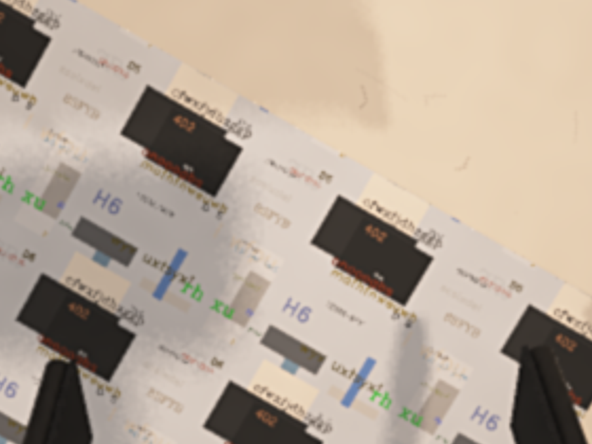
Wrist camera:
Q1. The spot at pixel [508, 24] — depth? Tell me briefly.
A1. Somewhere near 21.5 cm.

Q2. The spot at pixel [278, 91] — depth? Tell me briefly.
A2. Somewhere near 21.8 cm.

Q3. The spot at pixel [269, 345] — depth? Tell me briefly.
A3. Somewhere near 23.1 cm.

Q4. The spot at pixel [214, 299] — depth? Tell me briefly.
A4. Somewhere near 22.9 cm.

